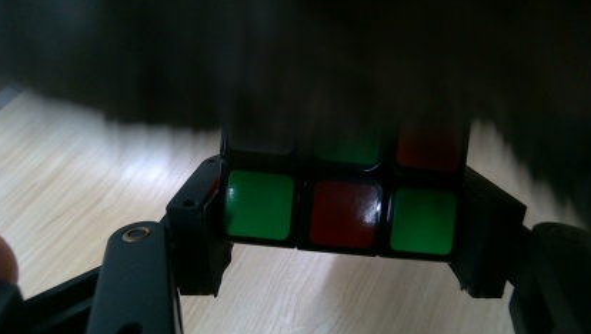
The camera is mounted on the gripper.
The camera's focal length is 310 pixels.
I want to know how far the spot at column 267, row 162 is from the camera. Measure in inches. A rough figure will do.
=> 3 inches.
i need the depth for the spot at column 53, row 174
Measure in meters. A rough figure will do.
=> 0.28 meters.
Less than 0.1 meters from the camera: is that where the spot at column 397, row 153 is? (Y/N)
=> Y.
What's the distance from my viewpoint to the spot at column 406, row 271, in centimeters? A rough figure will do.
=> 16 centimeters.
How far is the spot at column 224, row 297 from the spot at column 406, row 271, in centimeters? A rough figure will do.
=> 10 centimeters.
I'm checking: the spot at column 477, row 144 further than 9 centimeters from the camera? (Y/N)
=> Y.
